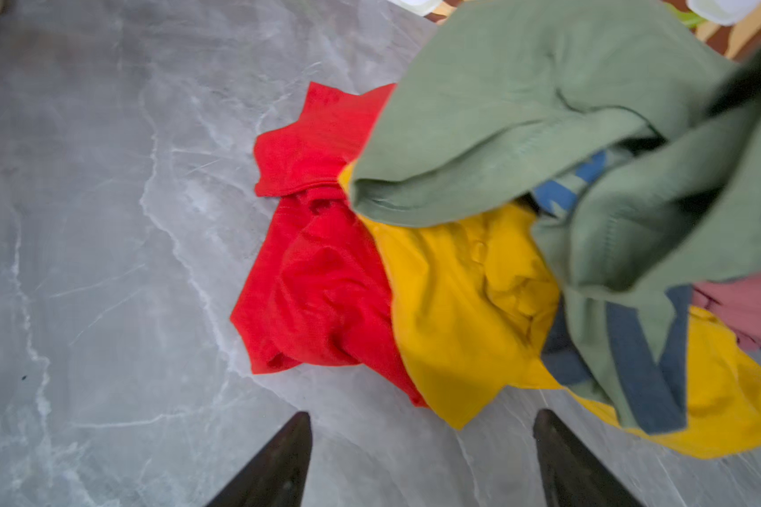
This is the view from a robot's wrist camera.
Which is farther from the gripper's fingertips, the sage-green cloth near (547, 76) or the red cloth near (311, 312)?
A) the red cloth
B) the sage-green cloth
B

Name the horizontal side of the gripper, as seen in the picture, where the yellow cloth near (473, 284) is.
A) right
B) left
A

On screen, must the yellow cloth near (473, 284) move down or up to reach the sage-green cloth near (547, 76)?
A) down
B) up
B

